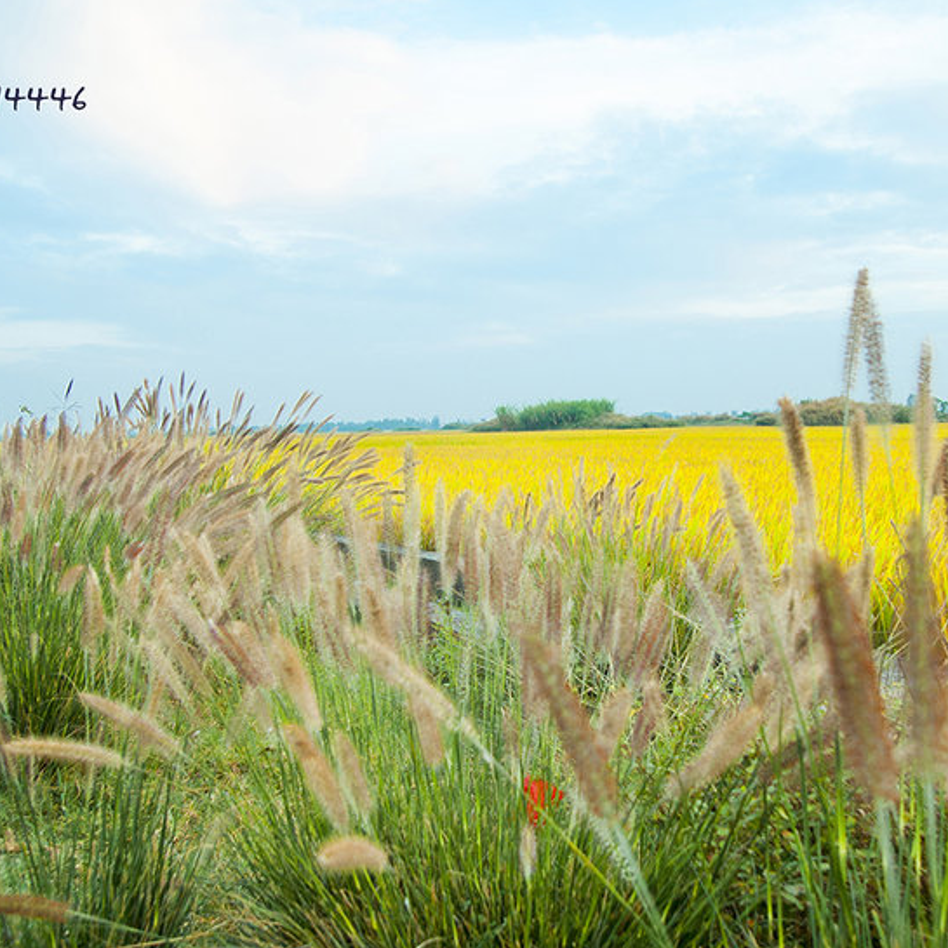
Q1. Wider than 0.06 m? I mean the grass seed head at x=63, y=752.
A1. nope

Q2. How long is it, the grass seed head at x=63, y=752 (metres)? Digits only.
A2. 0.14

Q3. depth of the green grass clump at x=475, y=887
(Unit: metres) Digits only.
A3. 1.37

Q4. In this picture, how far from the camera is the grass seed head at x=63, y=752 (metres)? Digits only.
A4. 1.26

